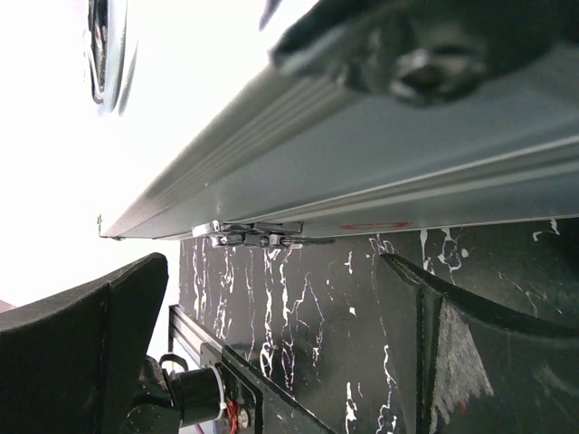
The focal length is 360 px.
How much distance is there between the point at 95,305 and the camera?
0.09m

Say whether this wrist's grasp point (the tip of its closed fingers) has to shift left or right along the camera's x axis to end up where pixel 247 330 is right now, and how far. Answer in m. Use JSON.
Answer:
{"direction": "left", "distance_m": 0.041}

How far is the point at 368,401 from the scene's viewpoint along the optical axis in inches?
9.43

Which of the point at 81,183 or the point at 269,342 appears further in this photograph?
the point at 81,183

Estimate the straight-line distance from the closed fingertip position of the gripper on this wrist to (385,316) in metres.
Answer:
0.05

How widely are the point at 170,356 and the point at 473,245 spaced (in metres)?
0.47

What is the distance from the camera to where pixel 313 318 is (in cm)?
29.8

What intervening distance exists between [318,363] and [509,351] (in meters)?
0.25

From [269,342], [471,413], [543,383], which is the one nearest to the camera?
[543,383]

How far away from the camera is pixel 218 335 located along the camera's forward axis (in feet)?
1.63

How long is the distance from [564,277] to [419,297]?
8.5 cm

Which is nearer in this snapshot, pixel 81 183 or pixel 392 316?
pixel 392 316

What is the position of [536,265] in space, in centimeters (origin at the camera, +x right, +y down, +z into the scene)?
(10.7, 2.0, 15.3)

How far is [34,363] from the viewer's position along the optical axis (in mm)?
68

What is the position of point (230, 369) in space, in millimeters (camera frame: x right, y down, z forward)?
(-75, 188, 446)

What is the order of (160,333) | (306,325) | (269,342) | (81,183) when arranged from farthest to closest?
(160,333) > (81,183) > (269,342) > (306,325)

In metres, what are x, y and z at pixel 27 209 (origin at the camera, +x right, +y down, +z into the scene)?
(-0.446, -0.019, 0.598)

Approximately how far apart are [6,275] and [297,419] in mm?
554

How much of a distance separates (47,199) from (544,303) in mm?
706

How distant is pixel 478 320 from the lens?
7.6 cm

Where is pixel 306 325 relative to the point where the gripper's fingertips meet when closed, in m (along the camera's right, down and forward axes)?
(0.022, 0.074, 0.158)

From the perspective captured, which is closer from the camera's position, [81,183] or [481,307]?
[481,307]

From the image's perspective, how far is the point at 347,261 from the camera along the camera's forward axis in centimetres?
26.2

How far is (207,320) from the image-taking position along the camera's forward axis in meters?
0.54

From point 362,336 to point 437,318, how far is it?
165mm

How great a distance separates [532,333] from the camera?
0.06 metres

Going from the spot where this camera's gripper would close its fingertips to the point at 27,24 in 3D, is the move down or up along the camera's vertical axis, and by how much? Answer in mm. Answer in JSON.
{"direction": "up", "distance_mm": 346}
